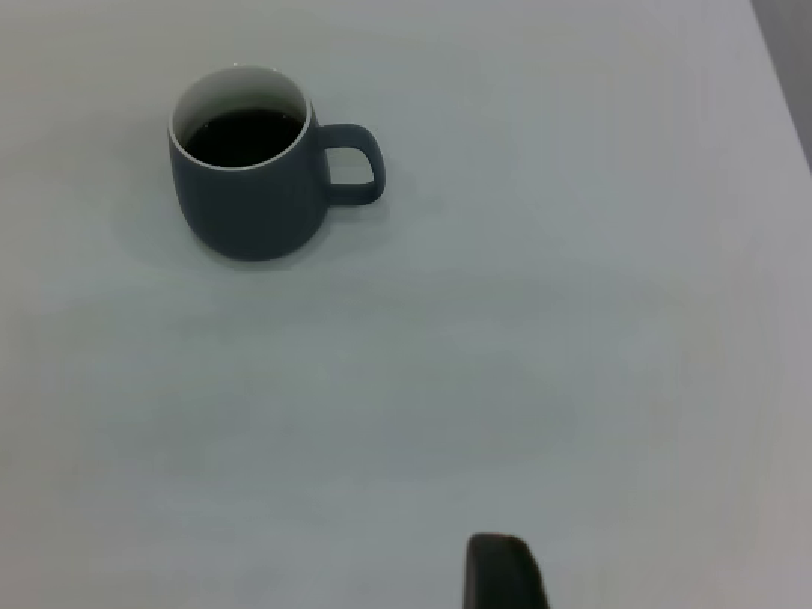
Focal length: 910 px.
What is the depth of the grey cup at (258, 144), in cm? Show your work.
True size ≈ 11.3 cm
Opposite edges: (214, 74), (314, 234)
Size in pixels = √((314 − 214)² + (234 − 74)²) = 189 px
Depth = focal length × true size ÷ size in pixels = 910 × 11.3 ÷ 189 = 54.4 cm
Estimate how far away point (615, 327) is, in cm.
53.6
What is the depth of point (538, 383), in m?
0.520
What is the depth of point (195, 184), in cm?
51.7
